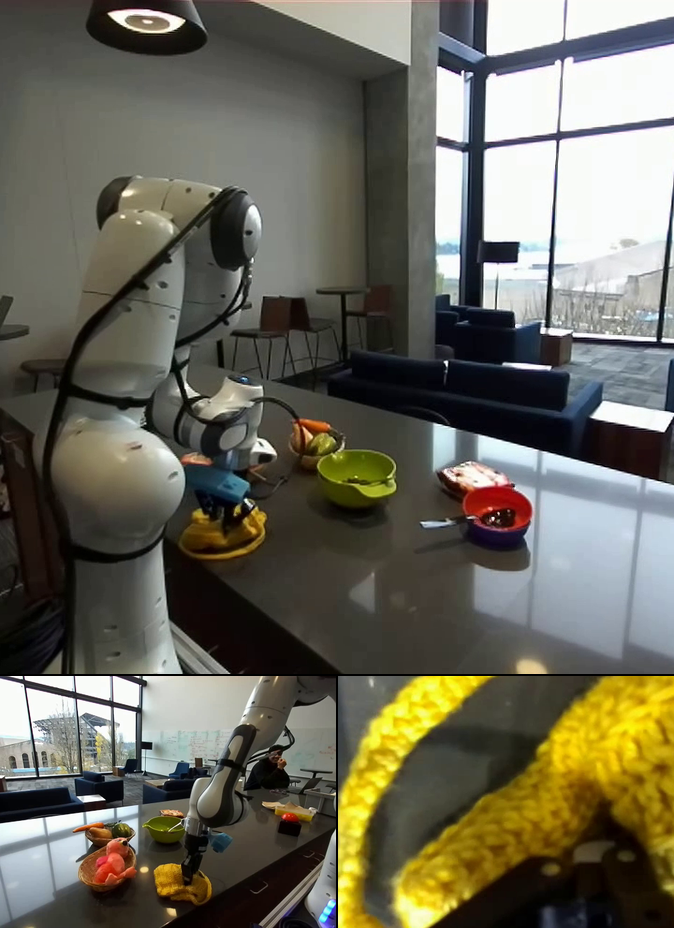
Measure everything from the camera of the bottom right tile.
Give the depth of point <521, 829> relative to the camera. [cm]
Approx. 13.8 cm.

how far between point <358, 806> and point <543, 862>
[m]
Approx. 0.062 m.

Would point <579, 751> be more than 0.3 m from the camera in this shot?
Nope.

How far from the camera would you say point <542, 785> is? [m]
Approx. 0.142 m.

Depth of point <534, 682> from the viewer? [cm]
Approx. 15.3 cm.

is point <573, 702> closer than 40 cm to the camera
Yep.

